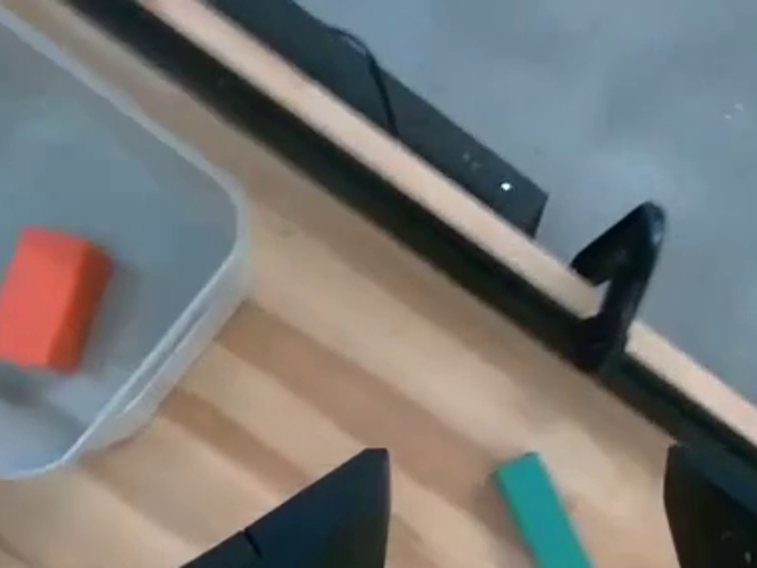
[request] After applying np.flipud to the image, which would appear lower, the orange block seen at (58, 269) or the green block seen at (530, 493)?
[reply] the orange block
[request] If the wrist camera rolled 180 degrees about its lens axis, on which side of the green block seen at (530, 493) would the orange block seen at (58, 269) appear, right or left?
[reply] right
